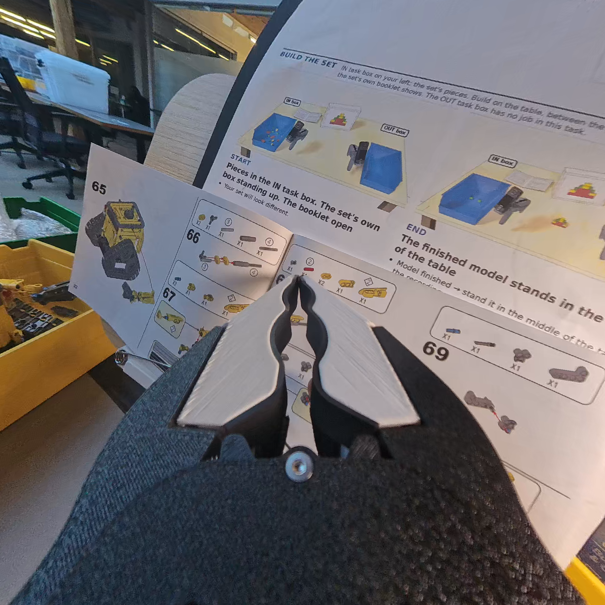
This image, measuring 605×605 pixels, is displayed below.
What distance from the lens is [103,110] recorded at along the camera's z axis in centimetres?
307.1

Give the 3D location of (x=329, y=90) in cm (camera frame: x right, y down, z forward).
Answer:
(1.7, -13.7, 16.5)

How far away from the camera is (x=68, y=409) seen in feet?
0.996

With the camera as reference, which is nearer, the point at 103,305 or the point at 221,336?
the point at 221,336

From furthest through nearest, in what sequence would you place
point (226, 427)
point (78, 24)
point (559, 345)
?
1. point (78, 24)
2. point (559, 345)
3. point (226, 427)

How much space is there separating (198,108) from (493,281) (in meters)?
0.237

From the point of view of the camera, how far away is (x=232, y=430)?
63 millimetres

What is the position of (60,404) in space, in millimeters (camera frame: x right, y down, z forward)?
(-292, 123, 306)

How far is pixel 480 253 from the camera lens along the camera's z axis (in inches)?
5.22

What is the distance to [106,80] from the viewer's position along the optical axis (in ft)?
9.661

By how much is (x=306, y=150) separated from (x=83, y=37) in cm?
750.3

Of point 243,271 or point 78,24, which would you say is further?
point 78,24

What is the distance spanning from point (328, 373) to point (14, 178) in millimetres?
4081

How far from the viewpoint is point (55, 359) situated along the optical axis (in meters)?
0.290

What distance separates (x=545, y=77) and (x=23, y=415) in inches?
20.87

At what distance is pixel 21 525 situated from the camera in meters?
0.218

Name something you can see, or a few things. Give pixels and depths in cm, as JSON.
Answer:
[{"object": "booklet", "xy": [197, 255], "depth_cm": 16.8}, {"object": "large printed sheet", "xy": [425, 169], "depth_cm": 14.3}]

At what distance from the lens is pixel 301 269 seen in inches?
6.26
